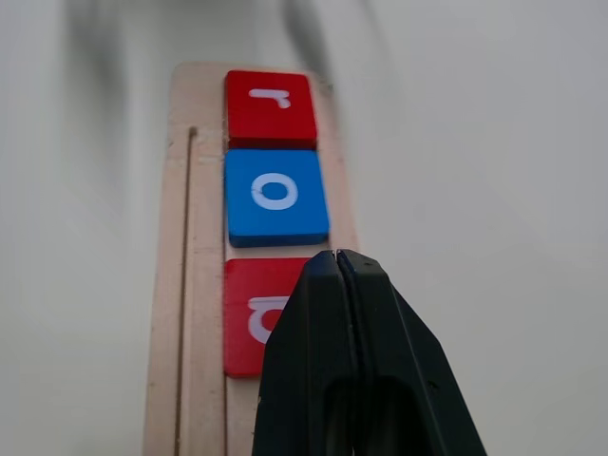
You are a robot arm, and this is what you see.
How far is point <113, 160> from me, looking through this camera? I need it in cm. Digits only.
13
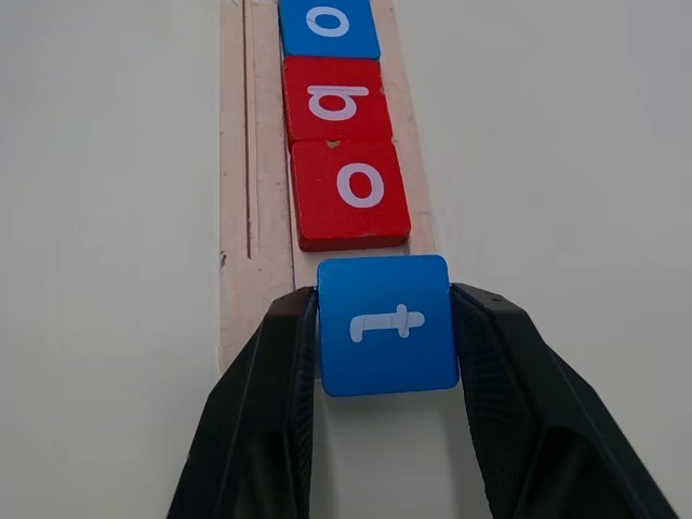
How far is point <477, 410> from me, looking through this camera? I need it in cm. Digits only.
8
